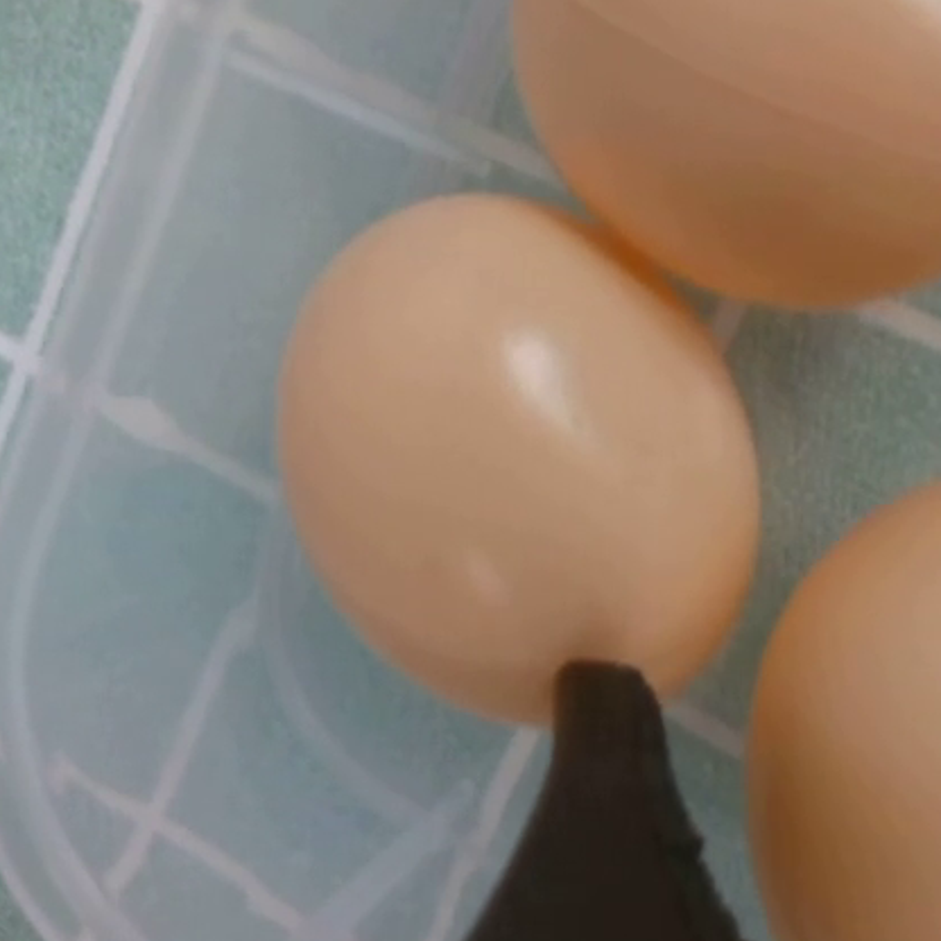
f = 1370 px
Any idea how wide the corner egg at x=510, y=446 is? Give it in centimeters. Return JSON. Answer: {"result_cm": 4.4}
